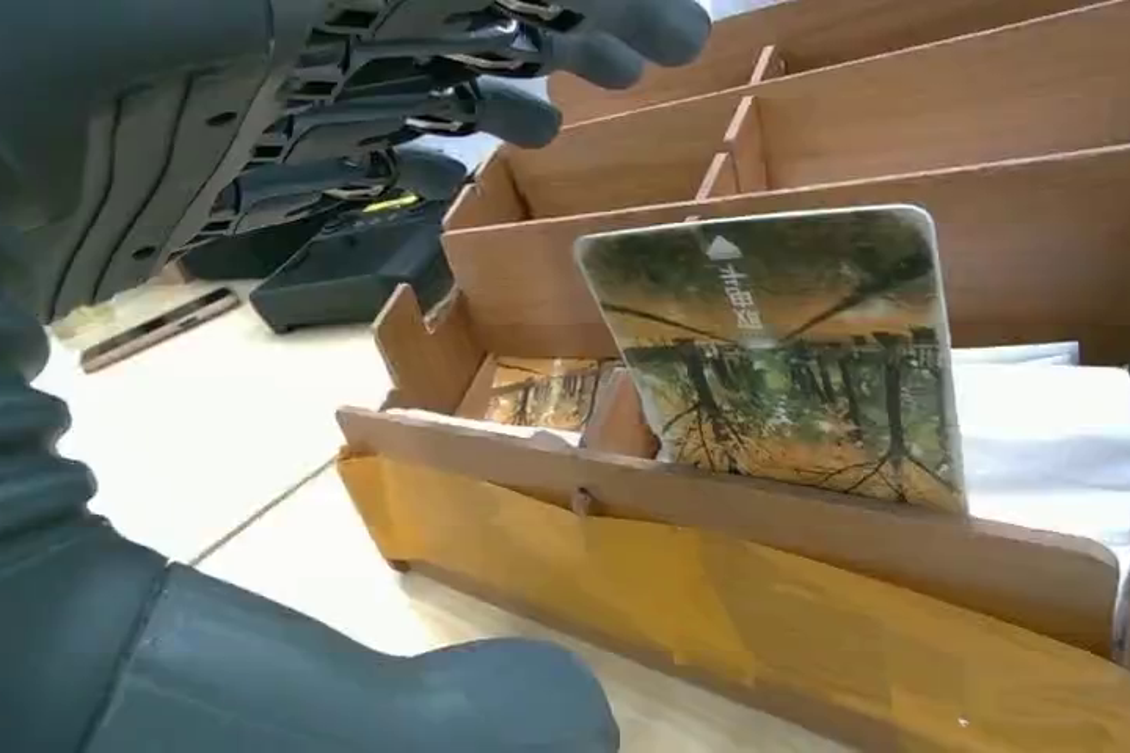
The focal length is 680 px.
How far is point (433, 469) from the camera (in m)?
0.197
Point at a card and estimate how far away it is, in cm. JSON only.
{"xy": [780, 353], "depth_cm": 10.7}
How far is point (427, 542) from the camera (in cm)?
22.3
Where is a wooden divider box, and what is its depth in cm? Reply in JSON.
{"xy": [752, 620], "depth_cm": 14.7}
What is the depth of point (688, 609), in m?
0.159
